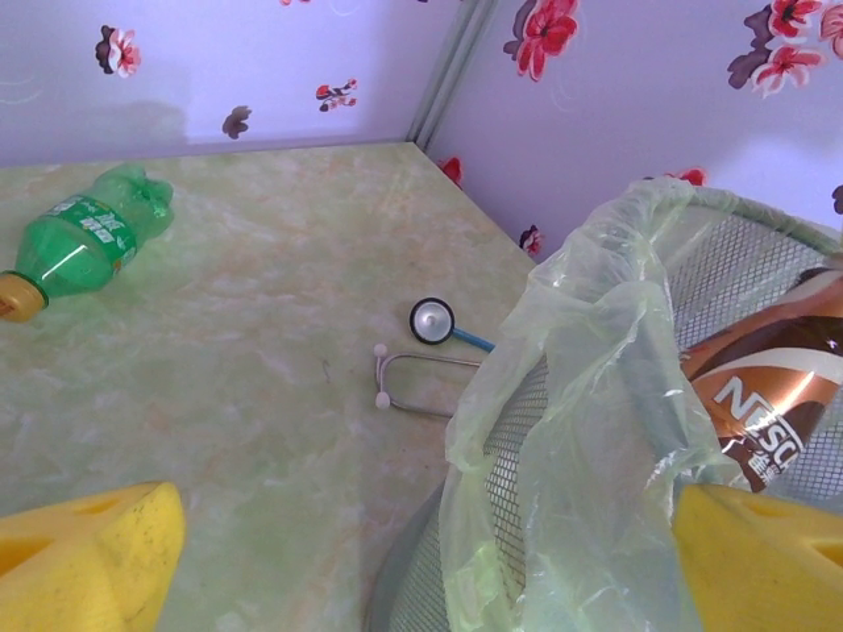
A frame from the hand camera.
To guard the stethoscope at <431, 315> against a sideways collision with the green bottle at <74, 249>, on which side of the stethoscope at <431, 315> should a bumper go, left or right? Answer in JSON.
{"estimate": "left"}
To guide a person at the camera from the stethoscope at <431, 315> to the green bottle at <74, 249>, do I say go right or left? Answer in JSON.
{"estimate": "left"}
